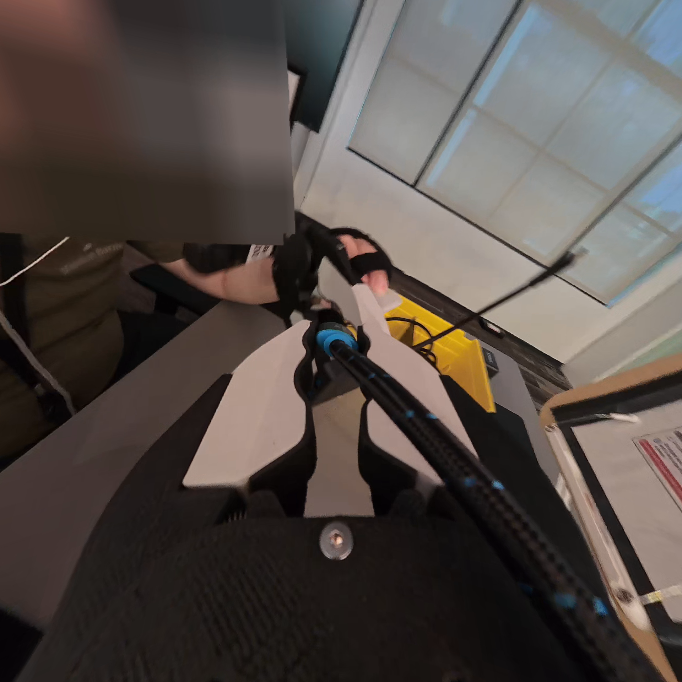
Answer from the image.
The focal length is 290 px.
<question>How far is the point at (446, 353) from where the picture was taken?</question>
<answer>64.7 centimetres</answer>
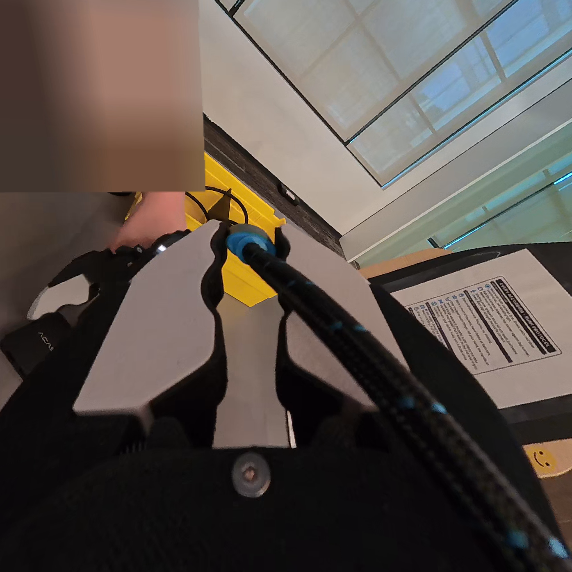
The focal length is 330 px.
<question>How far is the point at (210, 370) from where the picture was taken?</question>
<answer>7.3 centimetres</answer>
